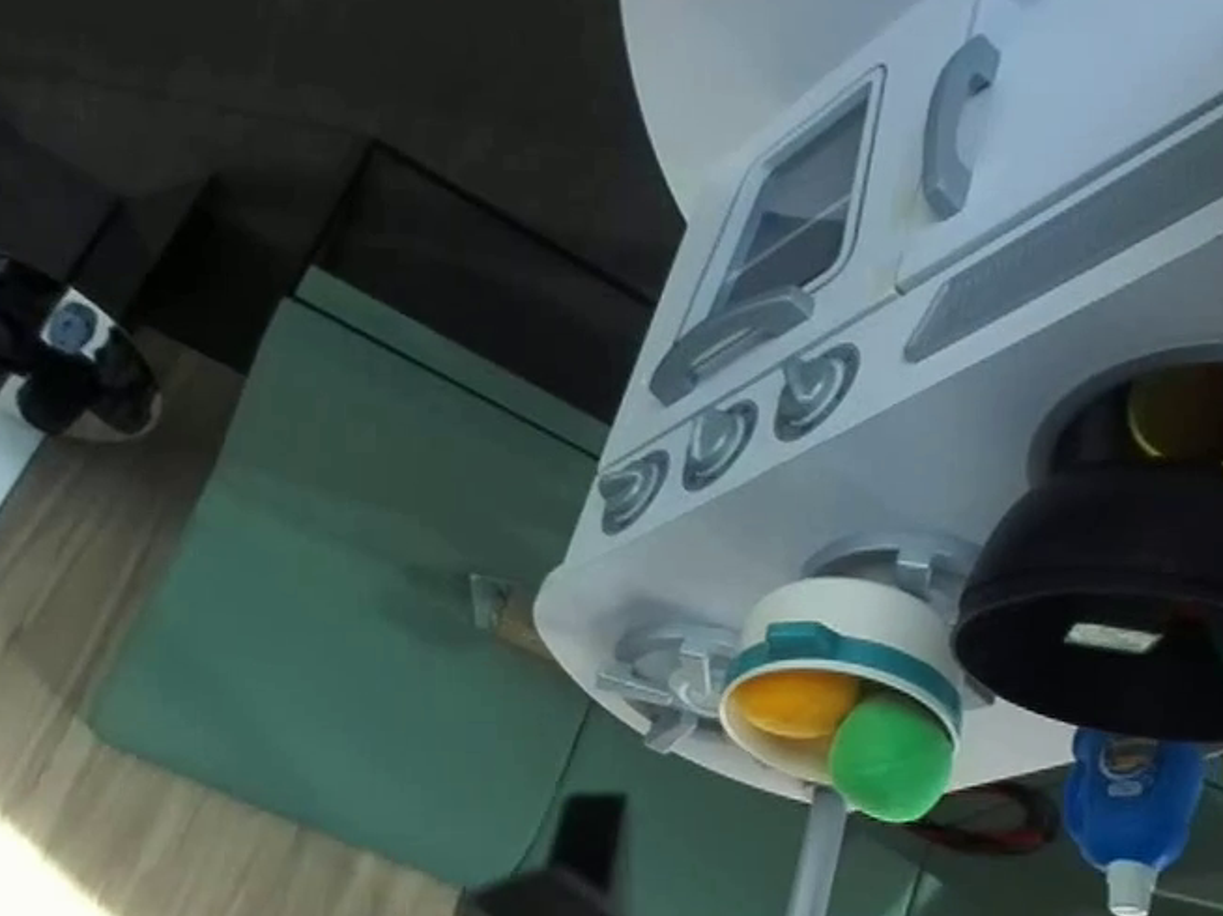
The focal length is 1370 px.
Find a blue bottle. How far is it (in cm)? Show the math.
Location: (1132, 799)
Edges: (1062, 802), (1187, 841)
Apparent span = sqrt((1187 - 1062)**2 + (841 - 802)**2) = 131 px
Actual span ~ 7.1 cm
Depth = focal length * actual span / apparent span = 1370 * 7.1 / 131 = 74.3 cm
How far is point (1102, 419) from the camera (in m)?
0.60
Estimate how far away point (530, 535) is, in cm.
238.5
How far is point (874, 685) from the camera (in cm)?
70.0
